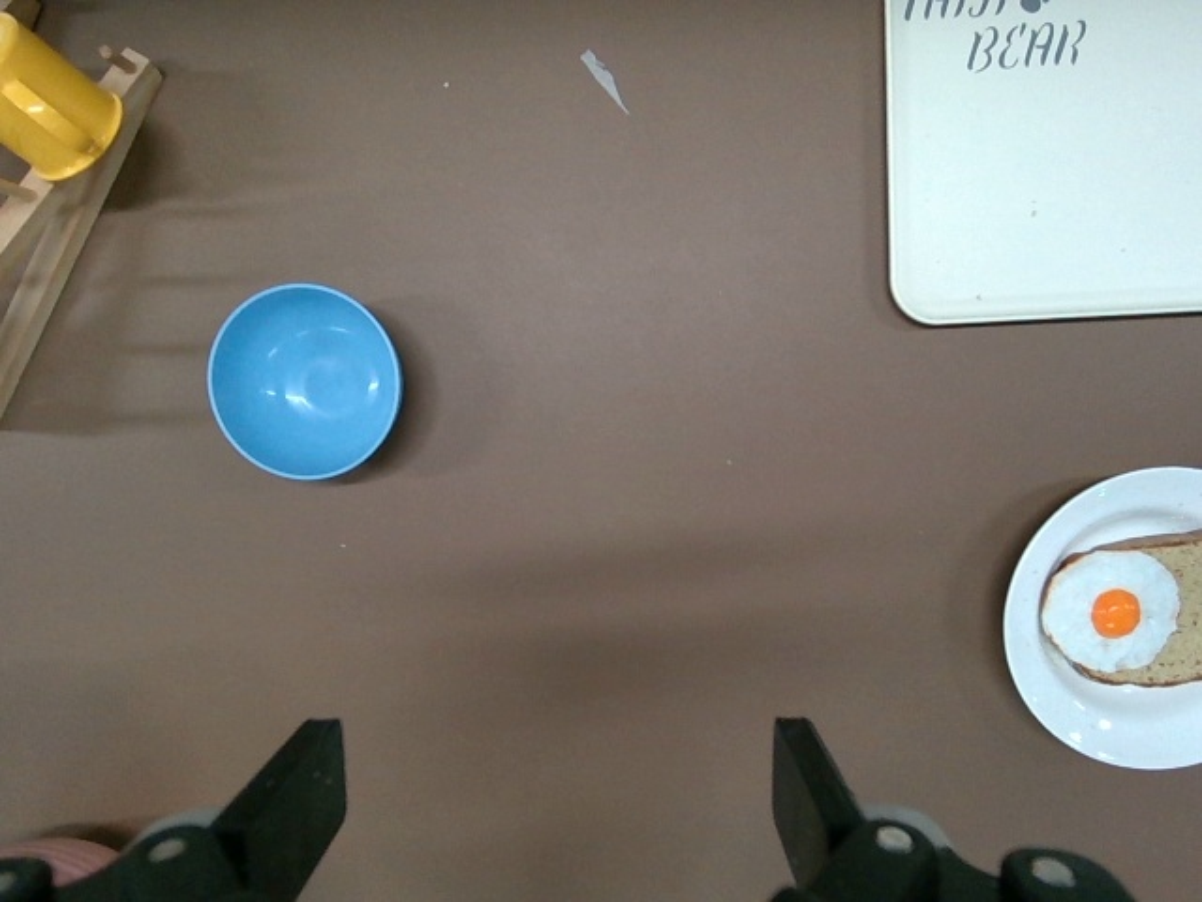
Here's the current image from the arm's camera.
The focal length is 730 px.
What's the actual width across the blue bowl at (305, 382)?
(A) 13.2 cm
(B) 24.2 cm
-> A
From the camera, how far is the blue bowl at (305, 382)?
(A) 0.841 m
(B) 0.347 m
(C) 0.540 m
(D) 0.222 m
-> C
